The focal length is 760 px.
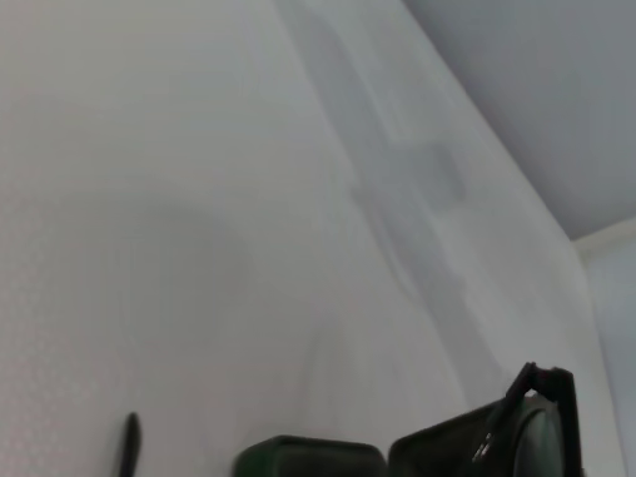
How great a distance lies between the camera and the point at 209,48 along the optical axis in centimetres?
30.3

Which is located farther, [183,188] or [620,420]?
[620,420]

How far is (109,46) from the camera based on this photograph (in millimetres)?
252

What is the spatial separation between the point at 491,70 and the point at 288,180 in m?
0.349

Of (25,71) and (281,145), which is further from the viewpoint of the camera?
(281,145)

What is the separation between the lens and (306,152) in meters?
0.333

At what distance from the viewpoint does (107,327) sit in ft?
0.658

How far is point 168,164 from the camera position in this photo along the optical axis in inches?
9.83

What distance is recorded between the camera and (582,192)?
2.214 ft

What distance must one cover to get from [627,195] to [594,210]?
0.030 meters

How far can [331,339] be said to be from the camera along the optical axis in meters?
0.285

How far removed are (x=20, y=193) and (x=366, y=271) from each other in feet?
0.556

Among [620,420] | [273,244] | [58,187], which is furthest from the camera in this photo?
[620,420]

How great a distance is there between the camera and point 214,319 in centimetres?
23.6

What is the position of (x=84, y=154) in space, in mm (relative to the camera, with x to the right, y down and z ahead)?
(-68, -24, 220)

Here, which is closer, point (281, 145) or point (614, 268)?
point (281, 145)

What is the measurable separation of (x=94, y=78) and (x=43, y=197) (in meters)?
0.055

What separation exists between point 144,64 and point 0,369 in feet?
0.424

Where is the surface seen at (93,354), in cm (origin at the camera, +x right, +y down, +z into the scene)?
(-5.7, 3.0, 19.4)

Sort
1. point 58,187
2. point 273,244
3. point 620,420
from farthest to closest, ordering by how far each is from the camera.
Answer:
point 620,420 > point 273,244 > point 58,187

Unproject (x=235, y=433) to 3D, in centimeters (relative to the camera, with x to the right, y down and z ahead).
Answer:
(-2.4, 5.7, 22.2)

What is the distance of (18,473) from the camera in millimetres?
166

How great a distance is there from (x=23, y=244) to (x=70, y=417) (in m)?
0.045
